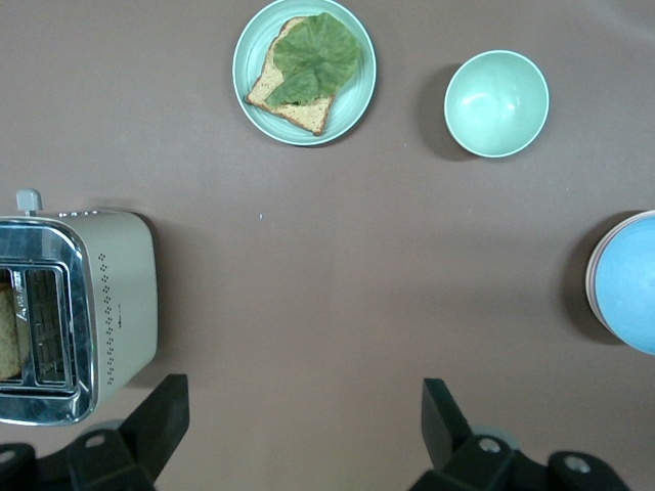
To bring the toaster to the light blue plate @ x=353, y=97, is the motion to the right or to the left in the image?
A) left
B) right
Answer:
B
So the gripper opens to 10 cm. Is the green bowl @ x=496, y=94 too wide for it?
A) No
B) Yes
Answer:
B
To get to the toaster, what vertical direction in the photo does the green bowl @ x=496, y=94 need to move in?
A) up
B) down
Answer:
B
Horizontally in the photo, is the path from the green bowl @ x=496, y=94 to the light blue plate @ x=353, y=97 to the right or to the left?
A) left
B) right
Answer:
A
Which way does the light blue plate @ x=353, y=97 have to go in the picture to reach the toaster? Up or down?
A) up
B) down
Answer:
B
